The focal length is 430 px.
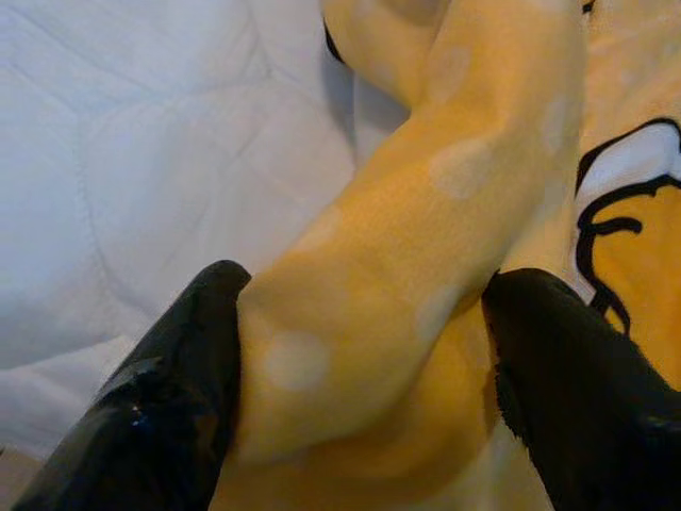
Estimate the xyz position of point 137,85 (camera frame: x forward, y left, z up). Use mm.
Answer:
(185, 88, 72)

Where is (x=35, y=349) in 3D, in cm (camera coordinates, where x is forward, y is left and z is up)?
(15.7, 11.2, -3.6)

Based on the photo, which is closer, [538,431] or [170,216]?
[538,431]

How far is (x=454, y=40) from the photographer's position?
93 mm

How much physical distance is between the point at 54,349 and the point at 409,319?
0.14m

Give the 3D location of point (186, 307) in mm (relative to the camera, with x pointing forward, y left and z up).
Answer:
(74, 27, -10)

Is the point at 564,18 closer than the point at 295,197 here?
Yes

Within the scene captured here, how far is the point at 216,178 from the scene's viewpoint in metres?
0.17

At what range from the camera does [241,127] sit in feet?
0.61

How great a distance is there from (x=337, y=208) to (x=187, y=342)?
0.03 metres

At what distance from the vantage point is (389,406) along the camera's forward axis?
81mm

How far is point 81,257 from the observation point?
158 millimetres

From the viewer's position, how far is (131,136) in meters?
0.17

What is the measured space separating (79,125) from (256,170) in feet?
0.24

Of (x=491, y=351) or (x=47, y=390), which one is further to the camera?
(x=47, y=390)

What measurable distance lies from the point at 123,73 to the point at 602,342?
20.2 centimetres

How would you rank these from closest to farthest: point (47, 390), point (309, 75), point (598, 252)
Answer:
point (598, 252), point (47, 390), point (309, 75)

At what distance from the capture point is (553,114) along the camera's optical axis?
3.59 inches

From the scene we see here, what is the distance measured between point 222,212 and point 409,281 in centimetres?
11.5

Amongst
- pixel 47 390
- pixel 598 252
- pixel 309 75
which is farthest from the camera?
pixel 309 75

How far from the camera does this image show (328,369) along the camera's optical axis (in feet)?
0.24

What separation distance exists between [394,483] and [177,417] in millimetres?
53

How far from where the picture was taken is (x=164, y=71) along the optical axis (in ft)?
0.63
